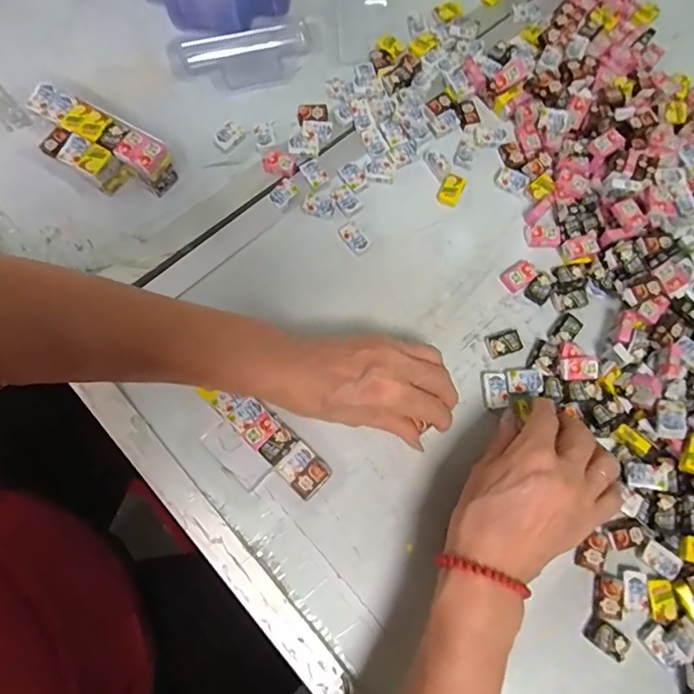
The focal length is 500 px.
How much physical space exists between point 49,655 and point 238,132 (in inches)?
15.89

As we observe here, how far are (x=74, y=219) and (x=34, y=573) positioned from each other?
27.3 centimetres

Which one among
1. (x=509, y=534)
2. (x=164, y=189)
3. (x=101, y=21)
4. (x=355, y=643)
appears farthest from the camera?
(x=101, y=21)

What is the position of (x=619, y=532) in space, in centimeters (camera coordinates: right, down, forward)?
(19.2, 13.1, 34.9)

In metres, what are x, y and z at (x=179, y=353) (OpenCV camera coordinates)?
(-0.096, 0.004, 0.289)

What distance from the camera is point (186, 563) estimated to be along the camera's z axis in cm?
49.8

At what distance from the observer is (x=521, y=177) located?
0.434 m

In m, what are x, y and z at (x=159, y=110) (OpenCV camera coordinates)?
(-0.165, -0.208, 0.448)

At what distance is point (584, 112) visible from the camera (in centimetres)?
43.0

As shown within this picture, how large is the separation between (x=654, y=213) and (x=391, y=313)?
0.227 metres

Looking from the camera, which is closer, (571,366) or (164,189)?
(571,366)

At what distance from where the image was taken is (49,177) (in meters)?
0.441

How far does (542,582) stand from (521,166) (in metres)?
0.335

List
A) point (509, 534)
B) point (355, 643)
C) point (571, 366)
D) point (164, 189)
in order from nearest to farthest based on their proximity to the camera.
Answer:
point (509, 534) → point (355, 643) → point (571, 366) → point (164, 189)

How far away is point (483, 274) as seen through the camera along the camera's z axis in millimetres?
420

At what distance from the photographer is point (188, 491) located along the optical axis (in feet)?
1.169

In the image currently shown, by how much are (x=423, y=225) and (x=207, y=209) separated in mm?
183

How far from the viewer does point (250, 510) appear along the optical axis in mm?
355

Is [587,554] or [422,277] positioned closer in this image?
[587,554]

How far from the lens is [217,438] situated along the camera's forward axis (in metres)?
0.370

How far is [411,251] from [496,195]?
95 millimetres

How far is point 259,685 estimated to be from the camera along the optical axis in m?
0.455
